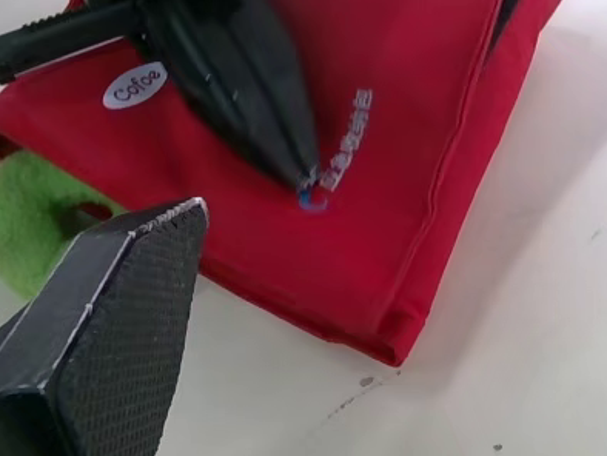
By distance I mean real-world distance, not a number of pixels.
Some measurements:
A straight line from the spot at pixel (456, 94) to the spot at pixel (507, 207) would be five centimetres long.
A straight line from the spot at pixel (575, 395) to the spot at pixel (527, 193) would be seven centimetres long.
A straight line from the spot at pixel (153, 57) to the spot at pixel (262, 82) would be five centimetres long.
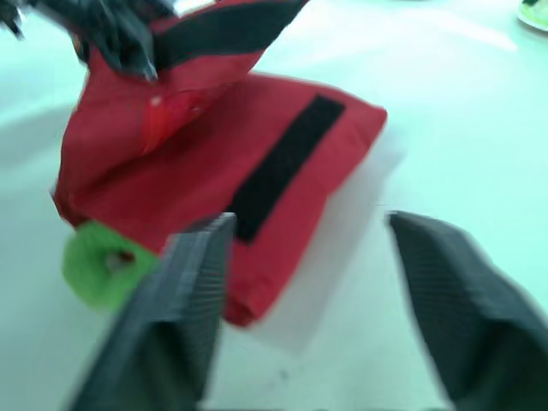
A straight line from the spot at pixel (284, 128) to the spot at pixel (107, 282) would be fourteen centimetres long.
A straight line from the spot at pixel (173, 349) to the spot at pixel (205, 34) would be seventeen centimetres long.
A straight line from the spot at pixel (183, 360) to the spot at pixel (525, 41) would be forty-nine centimetres long.
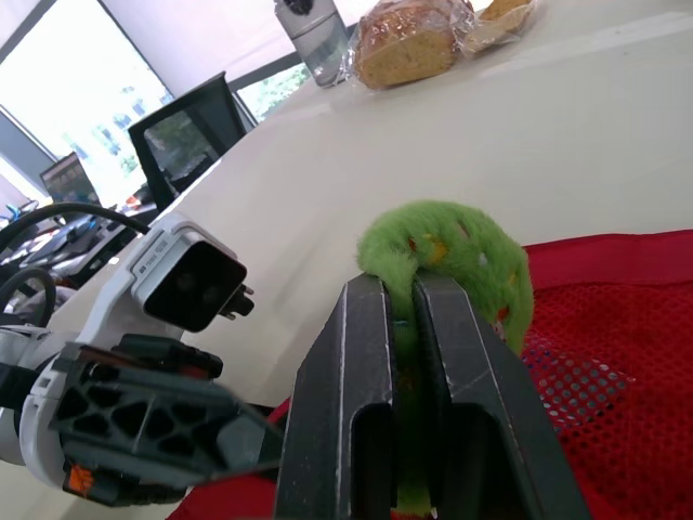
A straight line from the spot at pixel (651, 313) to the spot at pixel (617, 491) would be six centimetres long.
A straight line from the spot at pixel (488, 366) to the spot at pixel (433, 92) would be forty-one centimetres long.
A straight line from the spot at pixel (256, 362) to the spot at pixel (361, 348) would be twenty-one centimetres long.
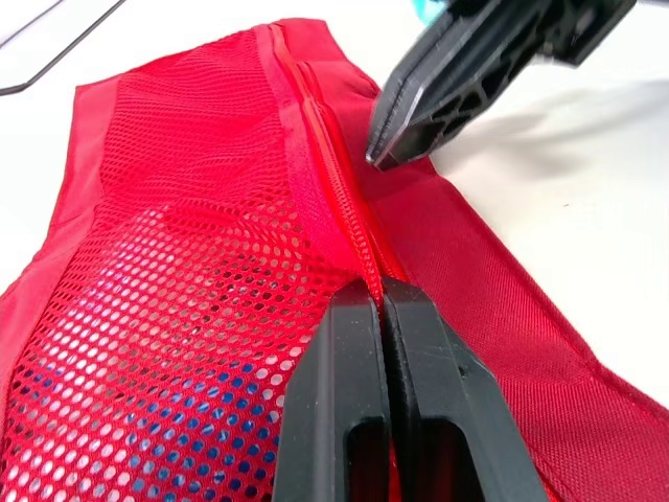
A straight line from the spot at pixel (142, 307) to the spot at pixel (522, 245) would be twelve centimetres long.
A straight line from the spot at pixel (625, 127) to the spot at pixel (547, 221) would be six centimetres long.
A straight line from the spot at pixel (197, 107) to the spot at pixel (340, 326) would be seventeen centimetres long.
